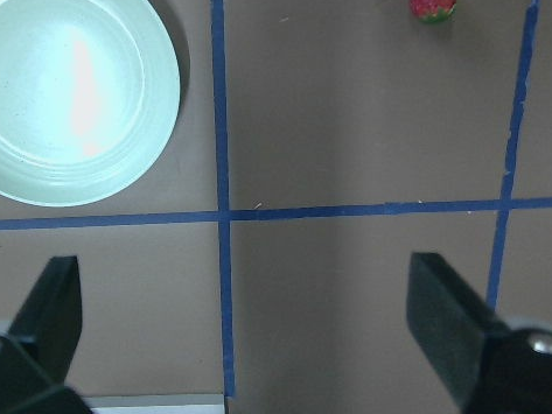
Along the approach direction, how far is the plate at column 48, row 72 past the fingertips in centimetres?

About 27.5 cm.

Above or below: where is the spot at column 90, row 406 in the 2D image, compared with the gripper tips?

Below.

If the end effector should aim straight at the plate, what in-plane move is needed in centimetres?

14.0 cm to the left; 2.9 cm up.

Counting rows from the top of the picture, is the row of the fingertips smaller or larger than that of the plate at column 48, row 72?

Larger.

